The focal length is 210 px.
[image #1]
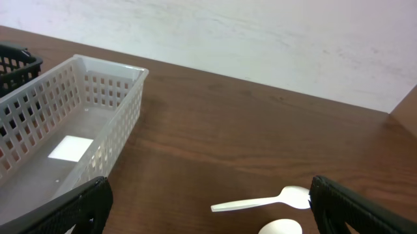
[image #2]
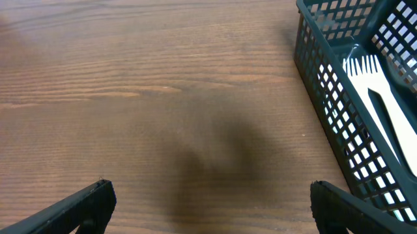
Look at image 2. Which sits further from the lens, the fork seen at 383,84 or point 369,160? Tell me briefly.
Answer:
Looks like the fork seen at 383,84.
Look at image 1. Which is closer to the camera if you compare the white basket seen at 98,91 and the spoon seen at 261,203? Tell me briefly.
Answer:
The nearer one is the spoon.
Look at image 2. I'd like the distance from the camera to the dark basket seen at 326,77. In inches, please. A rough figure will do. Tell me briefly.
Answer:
About 9 inches.
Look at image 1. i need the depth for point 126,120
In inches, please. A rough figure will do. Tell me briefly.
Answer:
It's about 12 inches away.
